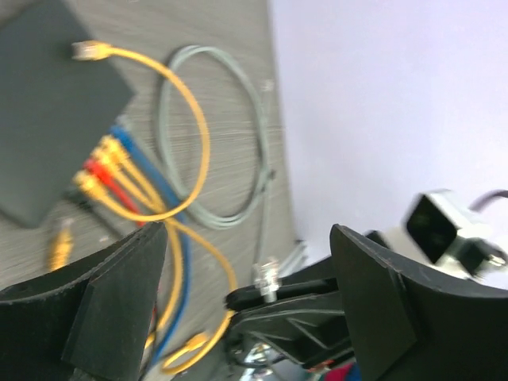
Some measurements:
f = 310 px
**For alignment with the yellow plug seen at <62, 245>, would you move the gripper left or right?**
left

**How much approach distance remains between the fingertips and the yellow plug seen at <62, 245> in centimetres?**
4.4 centimetres

